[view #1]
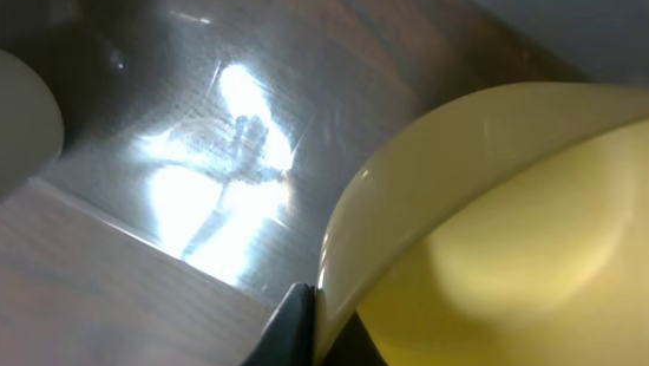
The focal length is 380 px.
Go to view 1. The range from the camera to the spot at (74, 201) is 18.3 cm.
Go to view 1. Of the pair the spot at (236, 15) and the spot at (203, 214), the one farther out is the spot at (203, 214).
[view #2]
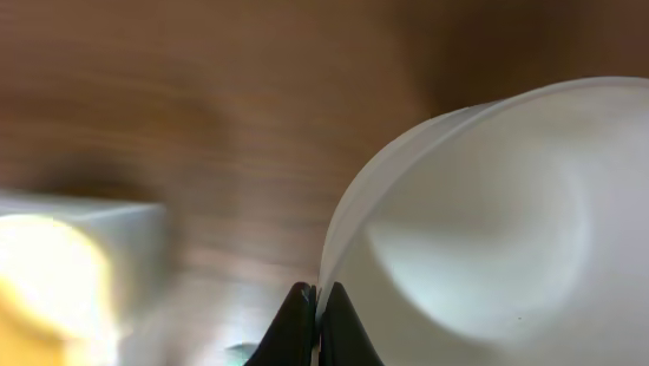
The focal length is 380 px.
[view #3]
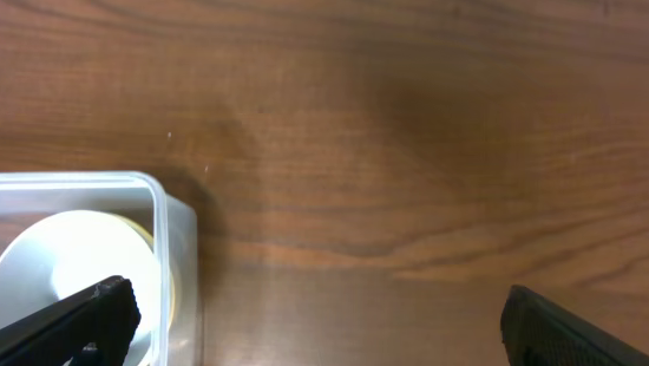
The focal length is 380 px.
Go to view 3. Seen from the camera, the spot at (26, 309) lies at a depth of 25.9 cm.
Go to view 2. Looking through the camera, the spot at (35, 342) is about 26.9 cm away.
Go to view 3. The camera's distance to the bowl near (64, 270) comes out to 27.8 cm.
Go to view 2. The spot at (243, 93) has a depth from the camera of 26.5 cm.
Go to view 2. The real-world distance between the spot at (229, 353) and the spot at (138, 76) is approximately 21.1 cm.
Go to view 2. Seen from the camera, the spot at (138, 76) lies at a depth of 26.4 cm.
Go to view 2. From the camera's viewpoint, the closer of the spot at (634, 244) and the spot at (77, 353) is the spot at (634, 244).
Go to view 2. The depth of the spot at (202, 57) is 26.2 cm.
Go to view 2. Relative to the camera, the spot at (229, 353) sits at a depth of 28.3 cm.
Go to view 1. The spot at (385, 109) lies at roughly 14.7 cm from the camera.
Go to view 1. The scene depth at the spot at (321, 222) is 17.2 cm.
